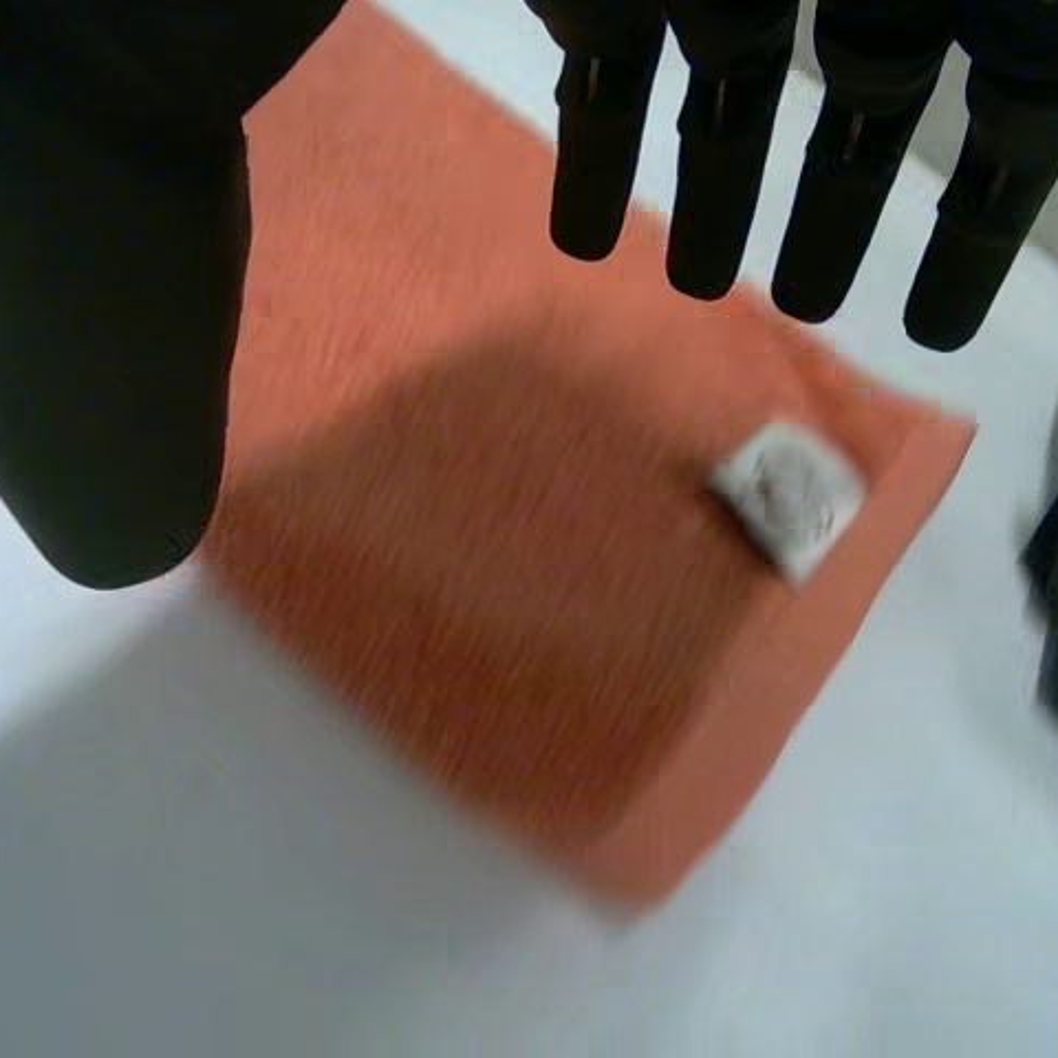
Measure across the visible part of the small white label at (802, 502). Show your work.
Real span ≈ 3.8 cm
Edges: (750, 439), (834, 541)
Span in the image = √((834 - 750)² + (541 - 439)²) = 132 px
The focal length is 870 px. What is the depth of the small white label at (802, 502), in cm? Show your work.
Depth = focal length × real span / span in the image = 870 × 3.8 / 132 = 25.0 cm
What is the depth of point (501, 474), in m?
0.205
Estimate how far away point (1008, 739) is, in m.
0.224
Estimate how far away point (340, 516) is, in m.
0.176
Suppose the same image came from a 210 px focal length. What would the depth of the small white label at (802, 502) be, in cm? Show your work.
Depth = focal length × real span / span in the image = 210 × 3.8 / 132 = 6.0 cm
